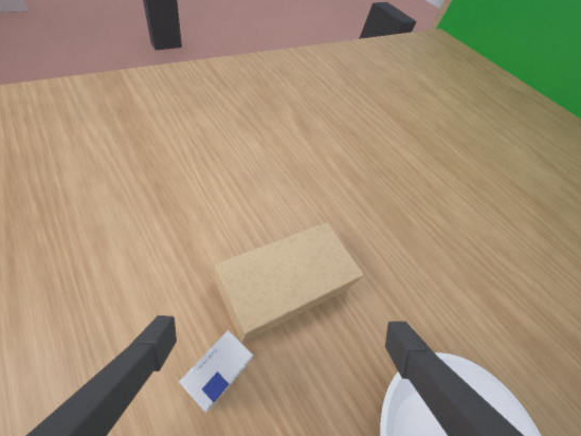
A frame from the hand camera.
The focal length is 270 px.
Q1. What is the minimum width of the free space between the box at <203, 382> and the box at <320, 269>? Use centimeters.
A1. 1.3

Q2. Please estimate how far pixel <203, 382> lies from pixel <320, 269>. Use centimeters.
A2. 12.5

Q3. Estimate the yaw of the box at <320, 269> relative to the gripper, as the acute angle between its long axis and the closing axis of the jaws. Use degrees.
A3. 29

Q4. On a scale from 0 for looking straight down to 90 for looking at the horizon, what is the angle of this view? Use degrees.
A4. 37

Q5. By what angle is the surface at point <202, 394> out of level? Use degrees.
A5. 0

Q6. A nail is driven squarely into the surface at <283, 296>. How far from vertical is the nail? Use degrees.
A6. 0

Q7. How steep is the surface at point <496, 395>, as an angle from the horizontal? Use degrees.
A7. 55

